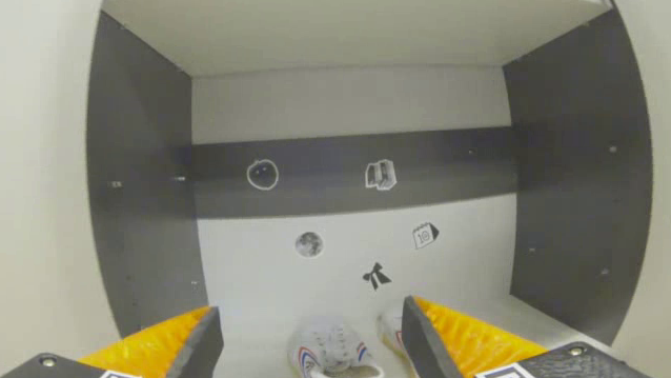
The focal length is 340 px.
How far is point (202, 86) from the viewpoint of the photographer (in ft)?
1.163

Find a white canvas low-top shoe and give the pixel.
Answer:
(339, 376)

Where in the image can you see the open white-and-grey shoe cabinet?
(351, 13)

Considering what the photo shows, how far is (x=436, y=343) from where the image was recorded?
0.110m

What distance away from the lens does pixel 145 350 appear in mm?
93

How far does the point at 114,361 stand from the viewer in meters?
0.080

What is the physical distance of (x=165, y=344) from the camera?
0.100 m

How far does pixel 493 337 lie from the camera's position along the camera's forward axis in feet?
0.351

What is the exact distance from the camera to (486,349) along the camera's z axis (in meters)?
0.100
